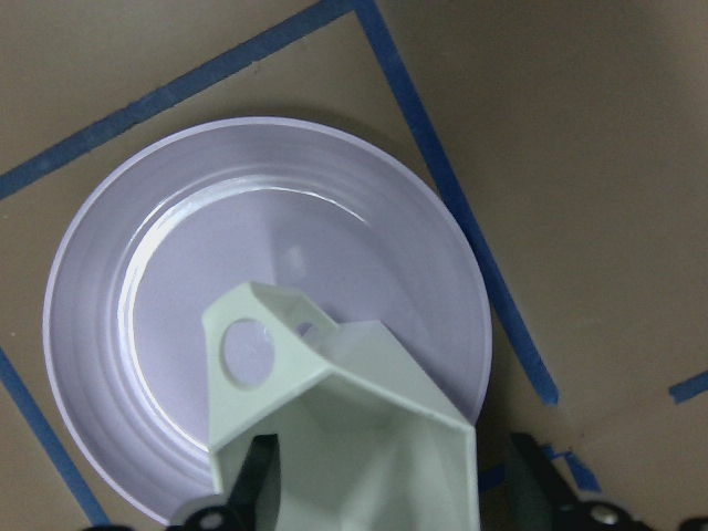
the spot at (242, 132) camera distance (inches): 8.6
the spot at (19, 429) depth (inches): 10.4
the spot at (174, 71) distance from viewpoint (inches): 9.2
the spot at (584, 230) range from camera (inches): 9.6
camera range to the spot at (628, 458) (inches): 10.3
camera depth of the spot at (611, 237) (inches): 9.6
depth reading for the spot at (649, 466) (inches): 10.3
